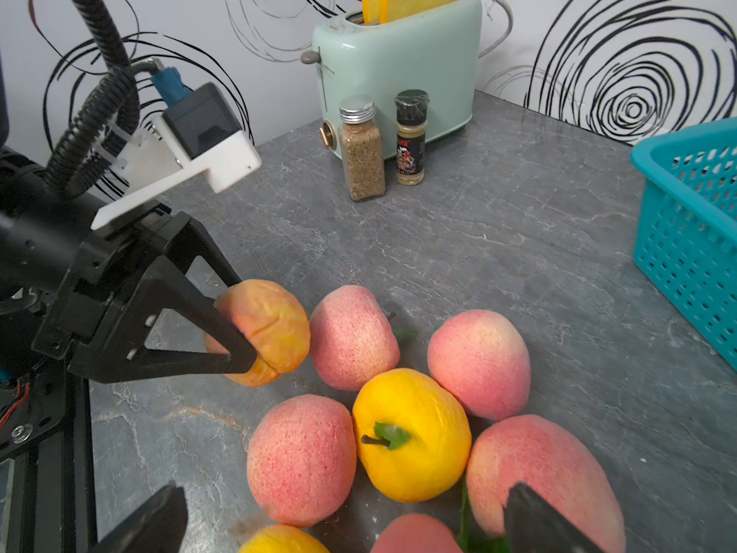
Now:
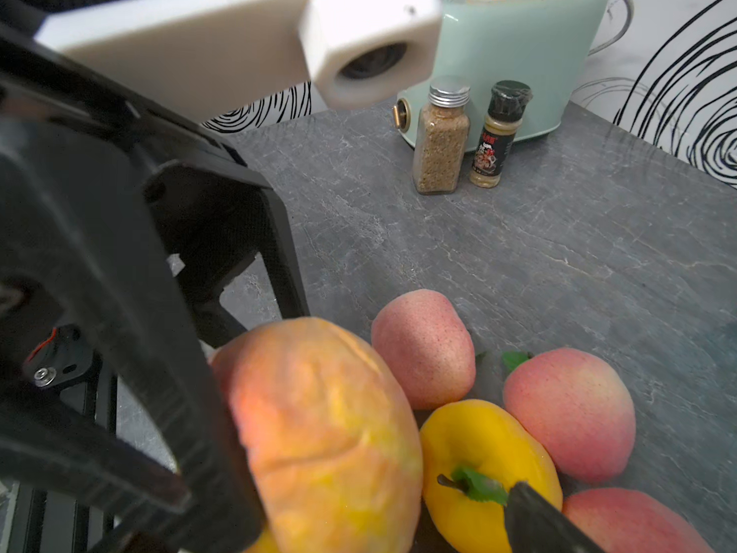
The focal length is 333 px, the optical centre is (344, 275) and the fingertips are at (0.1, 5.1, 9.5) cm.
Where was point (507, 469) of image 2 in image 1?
[414, 417]
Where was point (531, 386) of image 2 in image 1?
[440, 347]
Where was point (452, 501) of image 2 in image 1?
[377, 455]
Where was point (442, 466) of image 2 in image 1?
[366, 428]
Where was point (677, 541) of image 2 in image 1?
[548, 443]
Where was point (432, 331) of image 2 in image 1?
[347, 320]
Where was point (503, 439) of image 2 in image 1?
[411, 394]
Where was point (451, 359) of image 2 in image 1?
[366, 340]
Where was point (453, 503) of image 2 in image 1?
[378, 456]
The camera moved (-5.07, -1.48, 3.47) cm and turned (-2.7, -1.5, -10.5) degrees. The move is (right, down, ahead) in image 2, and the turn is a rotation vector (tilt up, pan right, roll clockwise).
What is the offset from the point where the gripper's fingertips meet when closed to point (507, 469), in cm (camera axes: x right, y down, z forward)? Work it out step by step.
In image 1: (414, 417)
Lens distortion: small
Corrected for the turn = (414, 417) rotated by (2.7, 1.5, 10.5) degrees = (396, 410)
Parallax in x = 396 - 507 = -111 px
Pixels from centre = 396 - 344 = 52 px
Depth = (focal length * move right - pixels from centre * move ahead) / parallax = (333 * (-5.07) - 52 * 3.47) / (-111) = (-1688.31 - 180.44) / (-111) = -1868.75 / (-111) = 16.8 cm
Right of the camera ≈ 8.3 cm
Down from the camera ≈ 9.1 cm
Offset = (right, down, depth) - fingertips = (8.3, 9.1, 16.8) - (0.1, 5.1, 9.5) = (8.2, 4.0, 7.3) cm
Between the fingers? no
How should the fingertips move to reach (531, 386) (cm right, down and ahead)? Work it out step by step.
In image 1: (440, 347)
Lens distortion: small
Corrected for the turn = (440, 347) rotated by (2.7, 1.5, 10.5) degrees = (435, 348)
Parallax in x = 435 - 531 = -96 px
Pixels from centre = 435 - 344 = 91 px
Depth = (focal length * move right - pixels from centre * move ahead) / parallax = (333 * (-5.07) - 91 * 3.47) / (-96) = (-1688.31 - 315.77) / (-96) = -2004.08 / (-96) = 20.9 cm
Right of the camera ≈ 11.7 cm
Down from the camera ≈ 6.5 cm
Offset = (right, down, depth) - fingertips = (11.7, 6.5, 20.9) - (0.1, 5.1, 9.5) = (11.6, 1.4, 11.4) cm
Between the fingers? no
